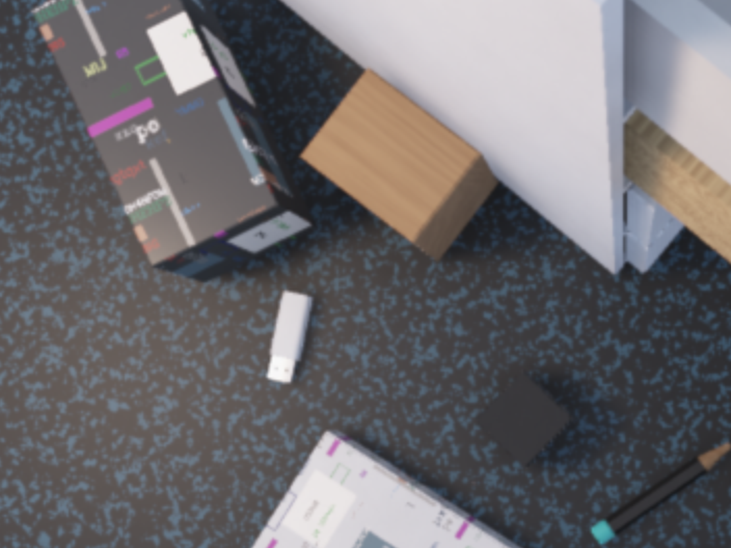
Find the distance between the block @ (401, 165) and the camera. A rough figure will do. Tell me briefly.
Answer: Close to 59 cm.
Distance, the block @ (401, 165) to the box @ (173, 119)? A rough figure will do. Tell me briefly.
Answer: Just about 11 cm.
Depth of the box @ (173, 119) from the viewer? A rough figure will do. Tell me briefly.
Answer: Around 61 cm.
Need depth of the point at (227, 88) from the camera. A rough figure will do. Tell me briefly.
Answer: Looks like 62 cm.
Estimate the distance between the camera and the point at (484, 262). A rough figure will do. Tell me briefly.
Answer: Somewhere near 65 cm.
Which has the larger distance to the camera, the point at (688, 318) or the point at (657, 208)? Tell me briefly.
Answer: That would be the point at (688, 318).
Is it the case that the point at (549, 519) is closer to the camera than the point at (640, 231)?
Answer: Nope
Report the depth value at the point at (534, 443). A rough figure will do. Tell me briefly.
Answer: I'd estimate 60 cm.
